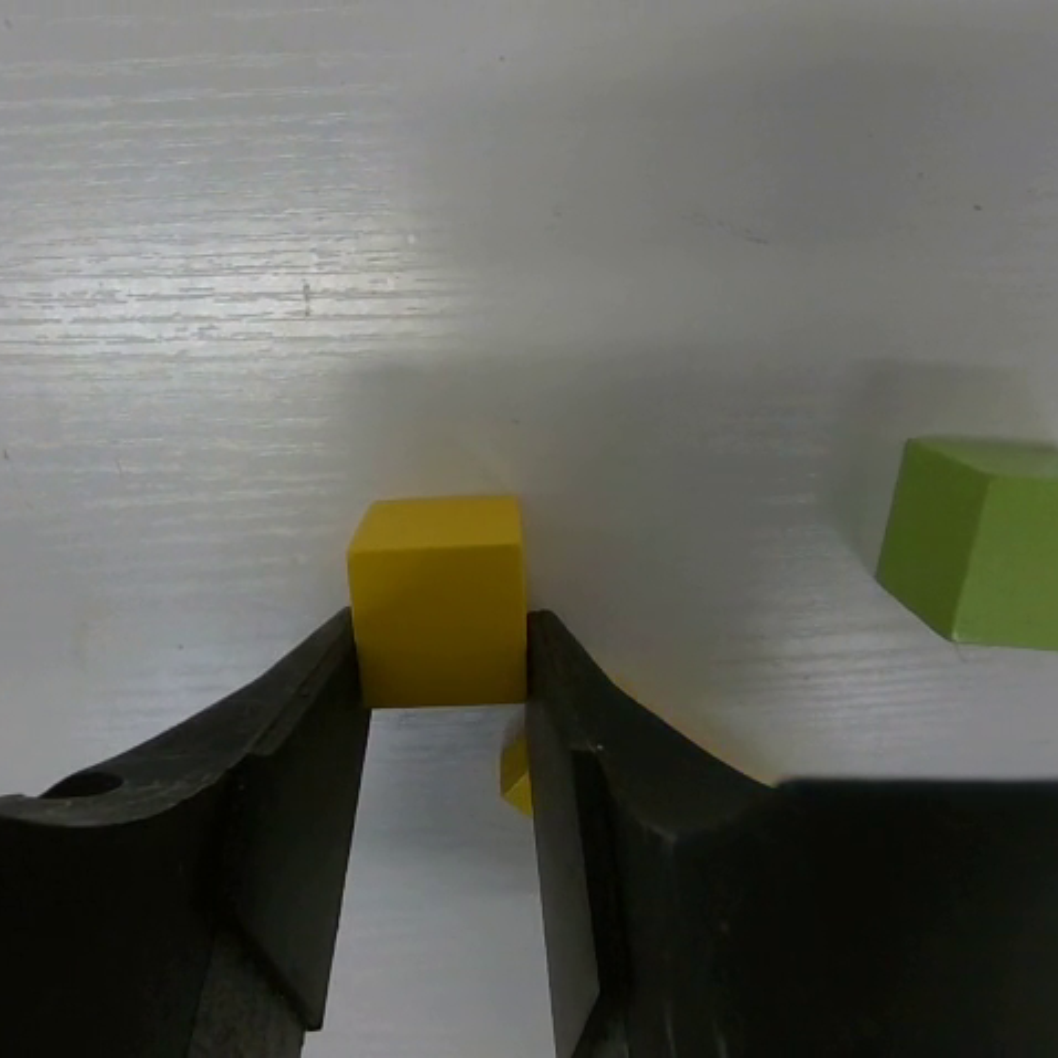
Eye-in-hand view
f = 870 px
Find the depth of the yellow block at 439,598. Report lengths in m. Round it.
approx. 0.12 m
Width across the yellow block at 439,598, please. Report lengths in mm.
approx. 25 mm
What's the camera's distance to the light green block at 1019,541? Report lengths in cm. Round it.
approx. 12 cm
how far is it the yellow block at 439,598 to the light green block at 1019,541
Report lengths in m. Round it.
approx. 0.08 m
